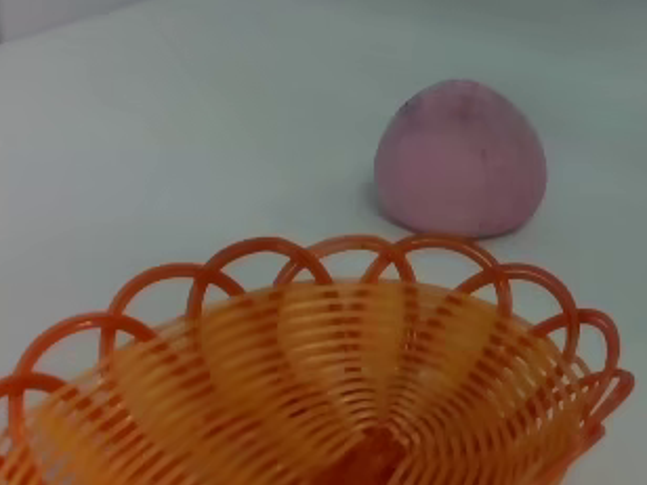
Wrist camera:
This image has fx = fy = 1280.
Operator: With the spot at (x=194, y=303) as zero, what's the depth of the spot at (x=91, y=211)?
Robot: 11.6 cm.
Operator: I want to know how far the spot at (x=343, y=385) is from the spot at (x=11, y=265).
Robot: 12.5 cm.
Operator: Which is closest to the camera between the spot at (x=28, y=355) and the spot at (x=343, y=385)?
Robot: The spot at (x=28, y=355).
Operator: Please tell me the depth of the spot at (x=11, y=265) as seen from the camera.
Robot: 39.7 cm.
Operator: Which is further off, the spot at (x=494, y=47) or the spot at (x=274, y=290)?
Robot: The spot at (x=494, y=47).
